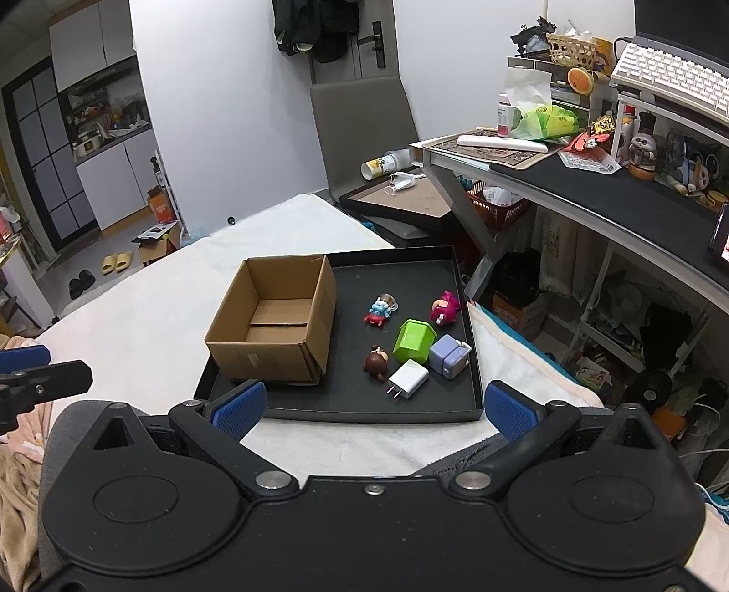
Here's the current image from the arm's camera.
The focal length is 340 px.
Input: Estimate the camera's range to the bed at 151,318. Use a full sentence.
Output: Measured from the camera, the bed at 151,318 is 61.8 cm away.
Input: Between point 346,213 and point 111,357, which is further from where the shot was taken? Use a full sentence.
Output: When point 111,357 and point 346,213 are compared by camera distance, the farther is point 346,213.
Input: Give the pixel coordinates of a white charger plug.
Output: 408,378
Input: Tell me which of the black tray at 464,401 and point 302,531 is more distant from the lens. Use a full sentence.
Output: Of the black tray at 464,401 and point 302,531, the one farther from the camera is the black tray at 464,401.
Input: The brown figurine at 377,359 and point 375,313: which of them is farther from the lens? Use a full sentence.
Output: Of the brown figurine at 377,359 and point 375,313, the more distant from the viewpoint is point 375,313.
Input: Along the viewing direction, how far away is point 291,17? Use a full sentence.
Output: Along the camera's viewing axis, point 291,17 is 103.1 cm out.
